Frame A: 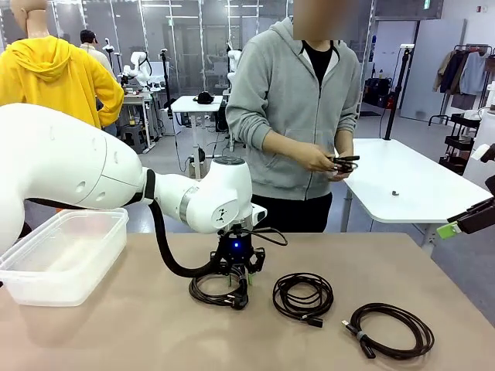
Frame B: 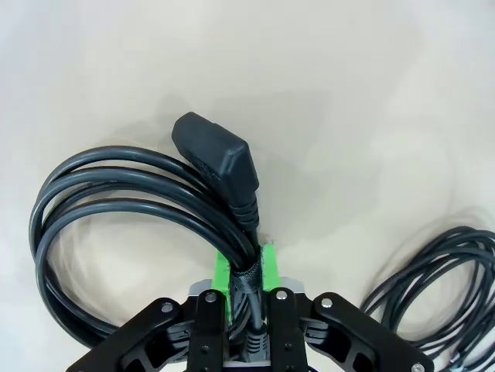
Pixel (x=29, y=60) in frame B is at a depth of 111 mm.
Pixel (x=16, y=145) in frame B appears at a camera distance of 125 mm.
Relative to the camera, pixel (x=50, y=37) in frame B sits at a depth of 109 mm.
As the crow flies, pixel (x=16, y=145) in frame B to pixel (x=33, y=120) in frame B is 21 mm.
